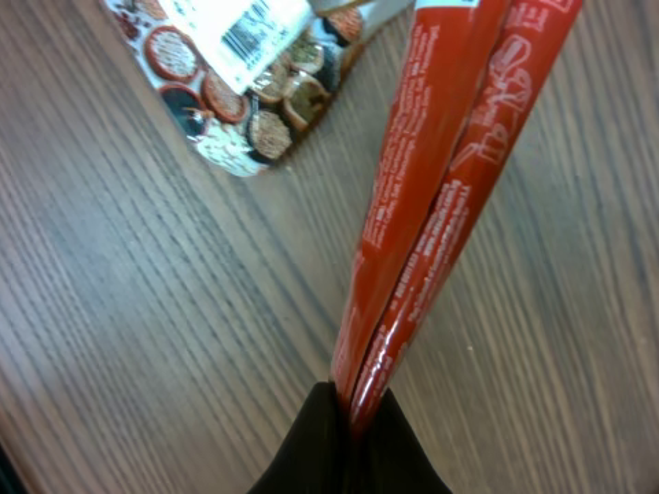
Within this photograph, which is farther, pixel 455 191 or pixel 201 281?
pixel 201 281

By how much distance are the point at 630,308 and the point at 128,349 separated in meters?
0.23

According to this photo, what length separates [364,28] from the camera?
0.16 metres

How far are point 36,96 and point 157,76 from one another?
0.08 metres

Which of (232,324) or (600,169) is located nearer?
(600,169)

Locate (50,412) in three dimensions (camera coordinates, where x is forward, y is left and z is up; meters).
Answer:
(0.240, 0.145, -0.086)

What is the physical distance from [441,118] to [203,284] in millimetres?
165

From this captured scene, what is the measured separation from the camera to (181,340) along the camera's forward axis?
0.716 feet

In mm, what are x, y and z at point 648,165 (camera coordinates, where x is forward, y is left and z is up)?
(165, -125, 32)

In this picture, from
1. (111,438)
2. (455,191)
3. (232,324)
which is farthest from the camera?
(111,438)

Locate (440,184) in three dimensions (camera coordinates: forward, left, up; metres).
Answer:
(0.069, -0.017, 0.010)

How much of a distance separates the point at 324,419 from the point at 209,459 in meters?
0.18

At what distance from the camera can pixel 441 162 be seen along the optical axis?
6.9 centimetres

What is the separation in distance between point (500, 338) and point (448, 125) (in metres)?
0.14

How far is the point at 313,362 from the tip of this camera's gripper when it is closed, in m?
0.12

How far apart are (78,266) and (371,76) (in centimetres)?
16.3

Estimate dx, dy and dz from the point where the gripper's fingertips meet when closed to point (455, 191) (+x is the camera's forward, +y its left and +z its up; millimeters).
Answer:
(-27, -13, 43)

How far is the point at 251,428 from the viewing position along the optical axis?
22.0 cm

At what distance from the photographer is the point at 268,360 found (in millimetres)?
211

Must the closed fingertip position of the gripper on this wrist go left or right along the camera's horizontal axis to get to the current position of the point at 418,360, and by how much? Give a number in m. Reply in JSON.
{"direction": "right", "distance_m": 0.034}

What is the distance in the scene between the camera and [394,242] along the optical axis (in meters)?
0.07

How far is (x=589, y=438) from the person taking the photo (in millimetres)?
189

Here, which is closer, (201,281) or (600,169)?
(600,169)

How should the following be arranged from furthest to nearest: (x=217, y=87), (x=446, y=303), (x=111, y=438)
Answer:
(x=111, y=438), (x=446, y=303), (x=217, y=87)

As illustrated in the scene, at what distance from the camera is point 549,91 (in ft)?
0.55

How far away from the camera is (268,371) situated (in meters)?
0.21

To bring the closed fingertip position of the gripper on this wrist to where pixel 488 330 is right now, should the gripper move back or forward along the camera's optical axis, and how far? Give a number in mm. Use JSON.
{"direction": "forward", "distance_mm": 94}
